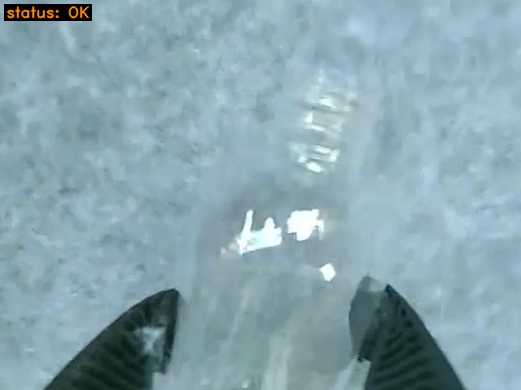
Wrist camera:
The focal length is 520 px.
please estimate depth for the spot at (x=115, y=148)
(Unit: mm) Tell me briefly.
It's 122 millimeters away.
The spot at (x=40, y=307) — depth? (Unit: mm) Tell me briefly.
I'd say 141 millimeters.
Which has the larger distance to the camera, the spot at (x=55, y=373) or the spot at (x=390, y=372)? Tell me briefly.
The spot at (x=55, y=373), it's more distant.
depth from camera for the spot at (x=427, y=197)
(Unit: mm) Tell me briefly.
123 millimeters or so.
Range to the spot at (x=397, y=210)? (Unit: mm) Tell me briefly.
Close to 125 millimeters.
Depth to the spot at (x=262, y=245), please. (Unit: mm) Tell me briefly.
130 millimeters from the camera.
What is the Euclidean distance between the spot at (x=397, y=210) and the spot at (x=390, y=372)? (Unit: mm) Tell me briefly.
Around 42 millimeters.
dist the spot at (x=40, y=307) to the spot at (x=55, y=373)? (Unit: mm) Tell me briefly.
That's roughly 22 millimeters.
